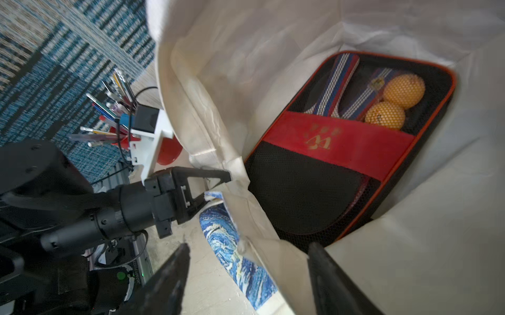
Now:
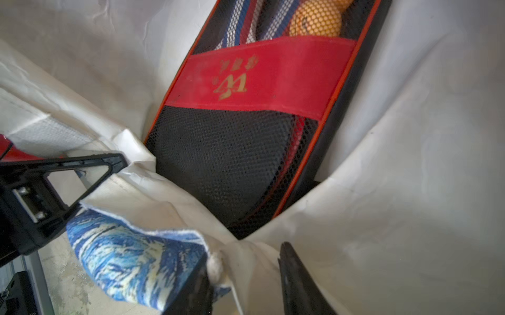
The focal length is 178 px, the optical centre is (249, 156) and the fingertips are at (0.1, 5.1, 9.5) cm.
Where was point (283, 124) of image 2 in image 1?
[354, 178]
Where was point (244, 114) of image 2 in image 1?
[325, 164]
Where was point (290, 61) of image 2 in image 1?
[365, 139]
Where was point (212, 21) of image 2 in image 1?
[305, 90]
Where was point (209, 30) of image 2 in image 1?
[302, 96]
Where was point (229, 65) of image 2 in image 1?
[318, 128]
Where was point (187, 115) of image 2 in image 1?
[281, 153]
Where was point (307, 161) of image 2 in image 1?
[369, 205]
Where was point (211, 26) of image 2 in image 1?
[303, 94]
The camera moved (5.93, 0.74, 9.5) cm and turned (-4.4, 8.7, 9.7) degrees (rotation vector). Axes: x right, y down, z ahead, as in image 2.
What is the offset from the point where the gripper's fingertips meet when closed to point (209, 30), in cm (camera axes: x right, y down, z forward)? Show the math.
Match in image 1: (302, 96)
Lens distortion: small
With the camera's turn undone = (302, 96) rotated by (4.4, -8.7, -9.7) degrees = (263, 76)
Disparity in x = 263 - 209 = 54 px
Pixels from centre = 263 - 249 = 14 px
Depth = (focal length * move right - pixels from centre * move ahead) / disparity = (178 * 5.93 - 14 * 9.5) / 54 = (1055.54 - 133) / 54 = 922.54 / 54 = 17.1 cm
Right of the camera: about -3.9 cm
Down from the camera: about -11.3 cm
Offset = (right, down, depth) - fingertips = (-3.9, -11.3, 17.1) - (0.1, 5.1, 9.5) = (-4.0, -16.4, 7.6) cm
Would closing now pinch that exact spot? no
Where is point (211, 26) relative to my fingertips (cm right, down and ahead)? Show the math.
Match in image 1: (303, 94)
Lens distortion: small
With the camera's turn undone = (303, 94) rotated by (4.4, -8.7, -9.7) degrees = (264, 74)
Disparity in x = 264 - 211 = 53 px
Pixels from centre = 264 - 249 = 15 px
Depth = (focal length * move right - pixels from centre * move ahead) / disparity = (178 * 5.93 - 15 * 9.5) / 53 = (1055.54 - 142.5) / 53 = 913.04 / 53 = 17.2 cm
Right of the camera: about -3.8 cm
Down from the camera: about -11.7 cm
Offset = (right, down, depth) - fingertips = (-3.8, -11.7, 17.2) - (0.1, 5.1, 9.5) = (-3.9, -16.8, 7.7) cm
Would closing now pinch that exact spot? no
